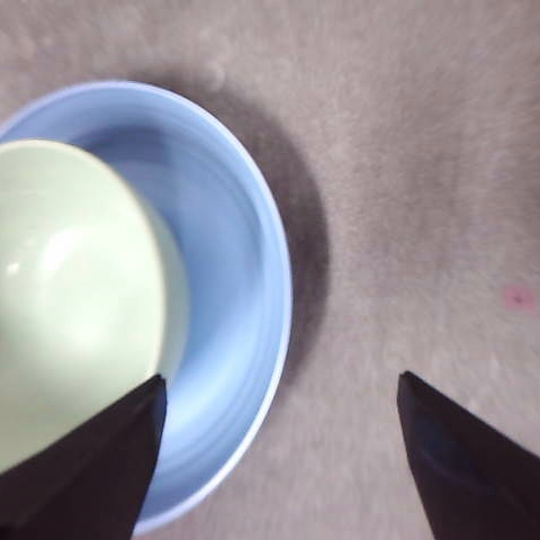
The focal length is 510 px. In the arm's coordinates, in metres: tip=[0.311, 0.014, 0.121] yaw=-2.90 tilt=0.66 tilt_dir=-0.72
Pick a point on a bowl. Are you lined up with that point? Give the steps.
Bowl: at (52, 297)
Going straight down, the gripper lands at: (373, 373)
Offset right in the picture ≈ -0.167 m
Offset up in the picture ≈ 0.034 m
Picture right, in the arm's axes = (cos(yaw), sin(yaw)) = (cos(-2.90), sin(-2.90)) = (-0.971, -0.239)
Picture up, in the arm's axes = (-sin(yaw), cos(yaw)) = (0.239, -0.971)
Move = offset right × picture right + offset up × picture up = -0.167 × (-0.971, -0.239) + 0.034 × (0.239, -0.971) = (0.170, 0.007) m
New position = tip + move = (0.311, 0.014) + (0.170, 0.007) = (0.481, 0.021) m
Distance to move = √(0.170² + 0.007²) = 0.170 m
Lined up (within 0.02 m)? 0.170 ≥ 0.02, so no
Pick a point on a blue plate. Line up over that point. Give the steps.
Blue plate: at (182, 160)
Going straight down, the gripper lands at: (373, 373)
Offset right in the picture ≈ -0.089 m
Offset up in the picture ≈ 0.099 m
Picture right, in the arm's axes = (cos(yaw), sin(yaw)) = (cos(-2.90), sin(-2.90)) = (-0.971, -0.239)
Picture up, in the arm's axes = (-sin(yaw), cos(yaw)) = (0.239, -0.971)
Move = offset right × picture right + offset up × picture up = -0.089 × (-0.971, -0.239) + 0.099 × (0.239, -0.971) = (0.110, -0.075) m
New position = tip + move = (0.311, 0.014) + (0.110, -0.075) = (0.421, -0.061) m
Distance to move = √(0.110² + (-0.075)²) = 0.133 m
Already lined up (within 0.02 m)? 0.133 ≥ 0.02, so no
